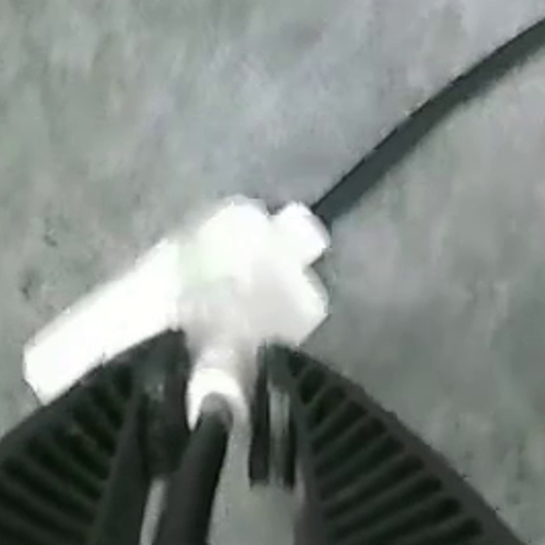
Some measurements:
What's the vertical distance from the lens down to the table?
18.1 centimetres.
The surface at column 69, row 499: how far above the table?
8.2 centimetres.
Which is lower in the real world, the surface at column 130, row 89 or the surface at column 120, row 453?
The surface at column 130, row 89.
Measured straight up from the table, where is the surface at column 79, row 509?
8.2 centimetres.
